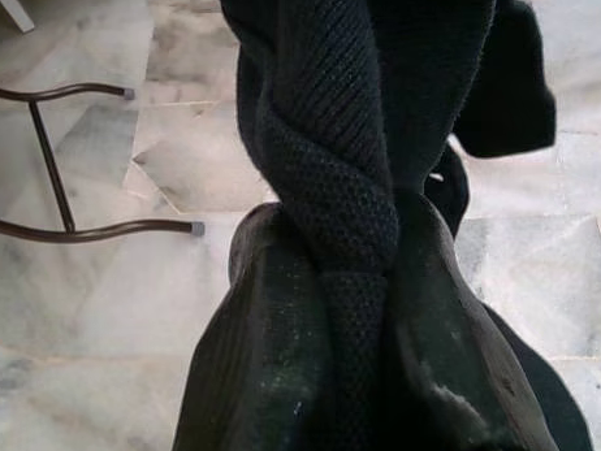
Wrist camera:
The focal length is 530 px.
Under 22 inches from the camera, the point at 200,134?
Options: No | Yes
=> No
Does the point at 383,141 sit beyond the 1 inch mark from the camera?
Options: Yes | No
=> Yes
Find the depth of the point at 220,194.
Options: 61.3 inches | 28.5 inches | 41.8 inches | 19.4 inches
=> 41.8 inches
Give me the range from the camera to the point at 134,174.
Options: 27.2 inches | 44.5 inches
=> 44.5 inches
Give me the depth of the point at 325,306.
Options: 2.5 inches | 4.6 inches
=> 2.5 inches
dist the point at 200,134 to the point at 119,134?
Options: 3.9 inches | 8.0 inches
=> 8.0 inches
